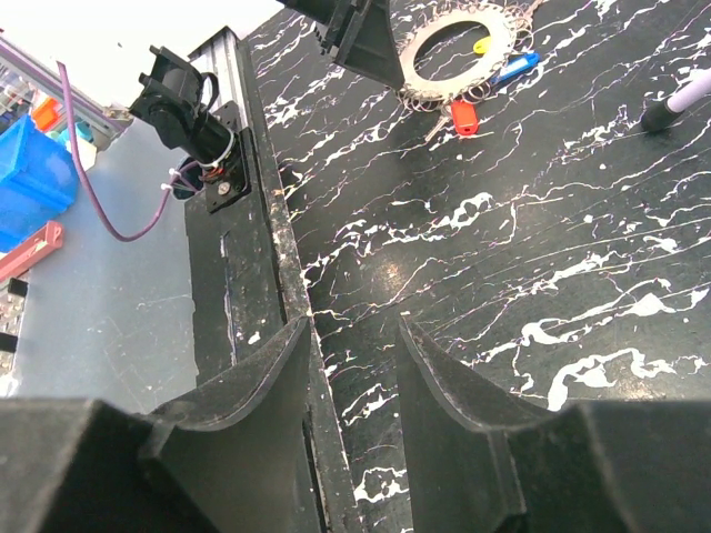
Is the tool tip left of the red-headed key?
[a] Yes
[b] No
[a]
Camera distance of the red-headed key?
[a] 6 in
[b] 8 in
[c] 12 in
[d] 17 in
[d]
